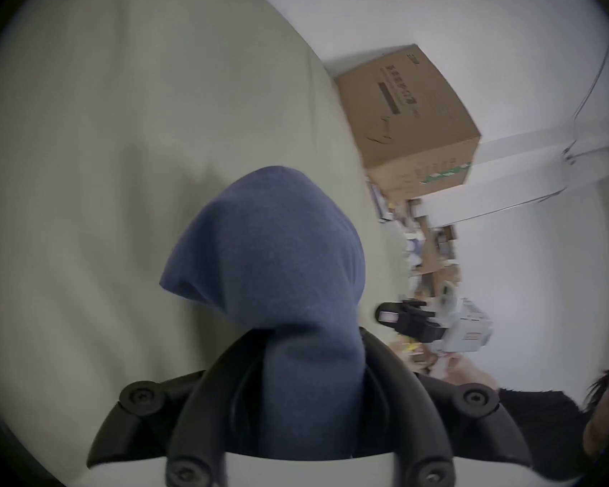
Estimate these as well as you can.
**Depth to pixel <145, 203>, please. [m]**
0.110 m

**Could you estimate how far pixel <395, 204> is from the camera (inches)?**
44.8 in

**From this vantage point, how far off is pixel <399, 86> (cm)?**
64.8 cm

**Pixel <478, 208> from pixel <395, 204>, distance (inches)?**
90.2 in

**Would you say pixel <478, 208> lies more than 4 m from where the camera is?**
No

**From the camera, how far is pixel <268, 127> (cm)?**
24.7 cm

